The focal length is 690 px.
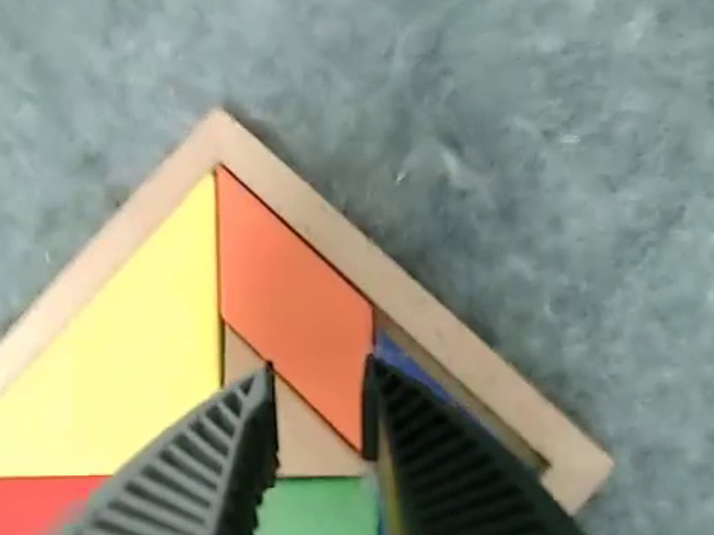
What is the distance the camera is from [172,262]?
0.160m

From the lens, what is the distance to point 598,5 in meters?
0.163

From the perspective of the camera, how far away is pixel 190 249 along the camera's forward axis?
6.29 inches

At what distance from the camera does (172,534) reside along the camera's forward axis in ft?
0.279

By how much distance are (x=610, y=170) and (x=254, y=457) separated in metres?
0.105

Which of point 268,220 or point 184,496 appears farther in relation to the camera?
point 268,220

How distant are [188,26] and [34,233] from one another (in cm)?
6.5

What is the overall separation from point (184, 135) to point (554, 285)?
96mm

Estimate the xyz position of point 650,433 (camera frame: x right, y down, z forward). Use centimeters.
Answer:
(6.6, 3.7, 15.5)

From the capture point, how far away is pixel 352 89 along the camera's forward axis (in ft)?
0.551

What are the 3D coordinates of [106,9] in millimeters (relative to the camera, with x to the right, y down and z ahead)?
(-63, -65, 177)

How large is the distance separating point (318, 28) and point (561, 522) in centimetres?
12.8

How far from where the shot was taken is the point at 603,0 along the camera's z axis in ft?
0.534

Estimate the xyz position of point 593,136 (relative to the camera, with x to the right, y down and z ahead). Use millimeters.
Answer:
(55, -30, 161)

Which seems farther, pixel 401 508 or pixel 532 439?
pixel 532 439

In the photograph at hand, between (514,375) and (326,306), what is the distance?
0.045 meters

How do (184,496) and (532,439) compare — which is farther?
(532,439)

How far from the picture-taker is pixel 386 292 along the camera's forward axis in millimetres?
156

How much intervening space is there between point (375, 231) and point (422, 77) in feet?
0.127

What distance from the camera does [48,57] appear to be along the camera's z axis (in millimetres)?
178

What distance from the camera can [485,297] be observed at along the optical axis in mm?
161
